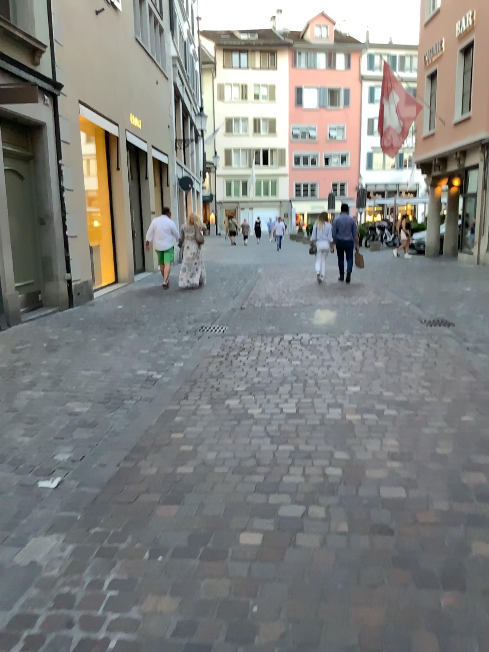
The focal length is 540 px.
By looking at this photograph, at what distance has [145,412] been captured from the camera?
391cm

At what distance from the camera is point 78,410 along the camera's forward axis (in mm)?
3941

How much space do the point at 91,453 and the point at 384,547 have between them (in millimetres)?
1810

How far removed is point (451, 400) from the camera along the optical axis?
3889 mm

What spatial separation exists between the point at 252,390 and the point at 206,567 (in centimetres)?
225

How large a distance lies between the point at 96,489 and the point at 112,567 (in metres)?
0.73

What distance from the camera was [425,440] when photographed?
321cm

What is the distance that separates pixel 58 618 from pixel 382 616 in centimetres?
108

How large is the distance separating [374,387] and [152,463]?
191 centimetres

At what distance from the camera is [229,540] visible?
2.25 metres

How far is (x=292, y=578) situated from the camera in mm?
1991

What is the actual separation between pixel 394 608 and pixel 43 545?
1.43 m

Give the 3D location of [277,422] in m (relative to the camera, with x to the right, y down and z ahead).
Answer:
(0.23, 0.69, 3.59)

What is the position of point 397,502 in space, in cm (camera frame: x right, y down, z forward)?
(72, 85, 253)

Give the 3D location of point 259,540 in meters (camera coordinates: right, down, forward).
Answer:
(0.07, 0.91, 2.24)

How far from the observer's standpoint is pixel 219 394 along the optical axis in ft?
13.8

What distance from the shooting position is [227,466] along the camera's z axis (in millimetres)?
2982

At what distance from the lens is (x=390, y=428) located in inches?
135
